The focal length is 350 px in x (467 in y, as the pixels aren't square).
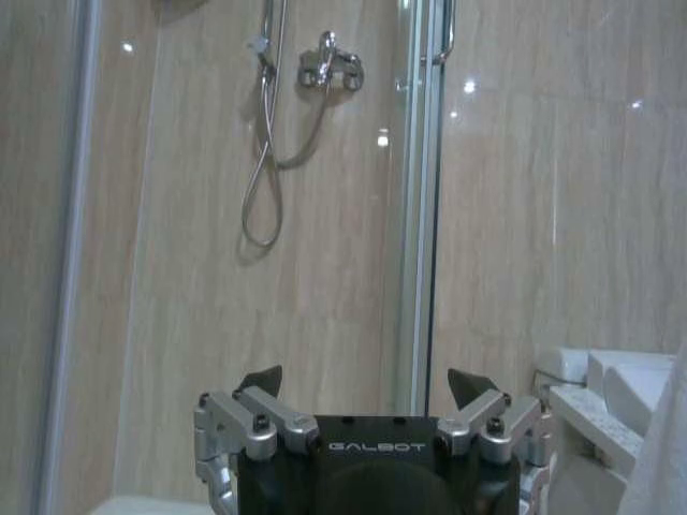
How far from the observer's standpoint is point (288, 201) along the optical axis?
1073 mm

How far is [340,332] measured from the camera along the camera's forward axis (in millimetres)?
1031

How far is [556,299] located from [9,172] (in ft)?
4.471

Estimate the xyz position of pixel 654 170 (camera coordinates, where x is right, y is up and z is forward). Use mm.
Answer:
(960, 204, 1098)

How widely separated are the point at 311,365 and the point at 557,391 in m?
0.630

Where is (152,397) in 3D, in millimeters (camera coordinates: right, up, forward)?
(-567, -305, 1001)

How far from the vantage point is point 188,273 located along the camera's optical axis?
3.426 feet

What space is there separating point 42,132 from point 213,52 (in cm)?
52.9

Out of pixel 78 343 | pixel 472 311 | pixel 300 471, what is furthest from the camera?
pixel 472 311

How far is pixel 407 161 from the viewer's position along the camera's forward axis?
70.4 cm

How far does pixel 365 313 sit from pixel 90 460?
78.4 centimetres

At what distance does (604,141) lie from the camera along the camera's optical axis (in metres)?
1.107

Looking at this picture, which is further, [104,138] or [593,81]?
[593,81]

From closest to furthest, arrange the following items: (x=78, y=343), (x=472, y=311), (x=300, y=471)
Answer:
(x=300, y=471)
(x=78, y=343)
(x=472, y=311)

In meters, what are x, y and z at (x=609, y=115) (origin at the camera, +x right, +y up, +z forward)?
(0.830, 0.339, 1.114)

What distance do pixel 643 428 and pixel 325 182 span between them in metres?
0.862

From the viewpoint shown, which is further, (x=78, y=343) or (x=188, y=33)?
(x=188, y=33)

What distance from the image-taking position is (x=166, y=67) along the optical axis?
1.114 metres

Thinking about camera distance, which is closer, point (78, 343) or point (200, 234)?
point (78, 343)

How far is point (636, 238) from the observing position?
107.7 centimetres

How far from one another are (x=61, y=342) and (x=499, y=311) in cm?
114.7

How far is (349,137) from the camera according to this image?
1.098 meters

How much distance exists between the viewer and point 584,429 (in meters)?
0.683
